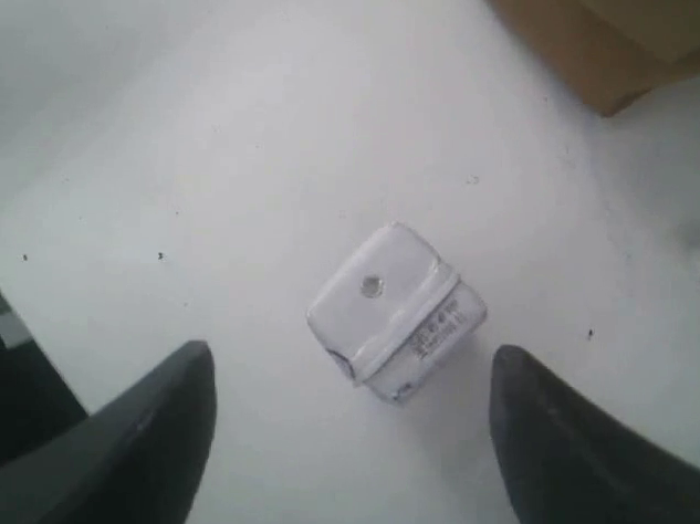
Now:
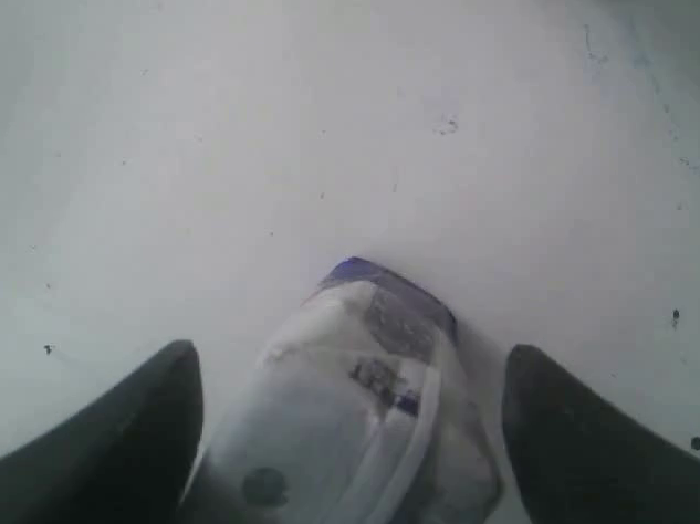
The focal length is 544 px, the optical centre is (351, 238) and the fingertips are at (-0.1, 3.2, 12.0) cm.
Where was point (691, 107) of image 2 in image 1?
[619, 207]
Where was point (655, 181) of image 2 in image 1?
[589, 246]
